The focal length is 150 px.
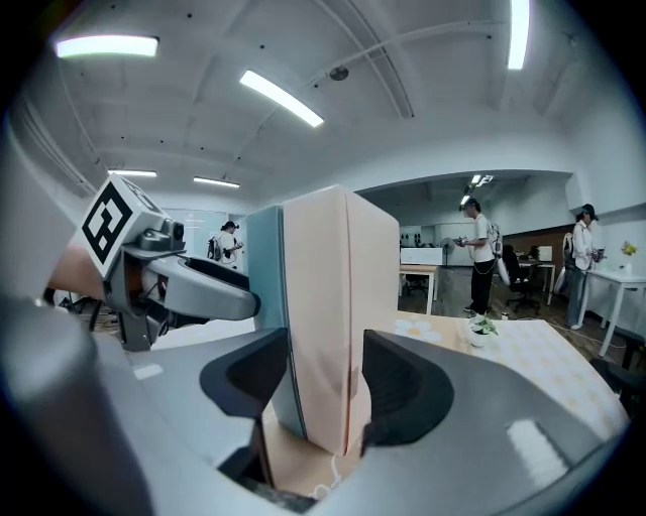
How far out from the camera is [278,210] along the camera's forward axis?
0.122 metres

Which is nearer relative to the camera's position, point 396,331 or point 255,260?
point 255,260

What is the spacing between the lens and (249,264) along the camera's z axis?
0.461 ft

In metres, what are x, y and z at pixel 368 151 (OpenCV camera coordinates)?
(0.799, -1.967, 2.481)

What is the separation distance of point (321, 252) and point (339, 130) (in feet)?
12.339

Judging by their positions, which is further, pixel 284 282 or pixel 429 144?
pixel 429 144

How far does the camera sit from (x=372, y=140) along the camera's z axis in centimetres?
239.3

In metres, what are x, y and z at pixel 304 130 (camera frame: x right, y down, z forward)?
(-0.474, -2.734, 2.742)

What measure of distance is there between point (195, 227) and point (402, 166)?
5.426m

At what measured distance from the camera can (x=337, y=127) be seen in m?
2.622

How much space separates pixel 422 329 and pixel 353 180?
2891 mm

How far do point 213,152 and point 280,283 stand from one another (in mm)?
4971

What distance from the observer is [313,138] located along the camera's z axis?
301.9 centimetres

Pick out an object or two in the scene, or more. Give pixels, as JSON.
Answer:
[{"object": "small green potted plant", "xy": [476, 328]}, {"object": "pale peach flat box", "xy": [324, 293]}]

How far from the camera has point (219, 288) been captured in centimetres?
10.0

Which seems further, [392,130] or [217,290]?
[392,130]

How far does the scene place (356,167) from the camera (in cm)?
268.3

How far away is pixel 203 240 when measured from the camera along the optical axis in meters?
3.919
